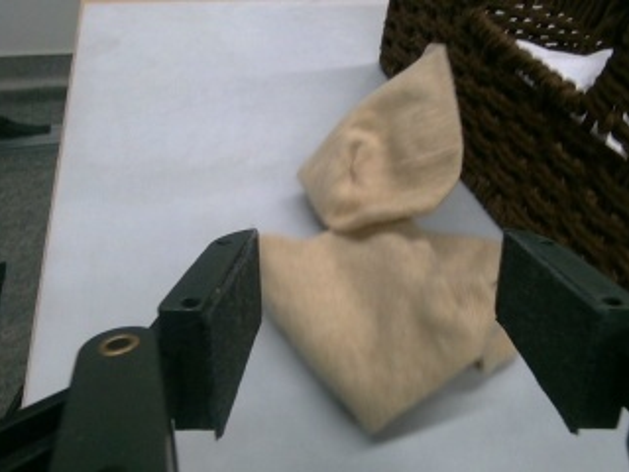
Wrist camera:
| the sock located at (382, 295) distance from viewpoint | 17 cm |
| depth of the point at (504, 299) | 10 cm |
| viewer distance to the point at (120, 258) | 19 cm |
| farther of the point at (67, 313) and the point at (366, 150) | the point at (366, 150) |
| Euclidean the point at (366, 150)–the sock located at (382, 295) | 7 cm |
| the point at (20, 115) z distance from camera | 125 cm |
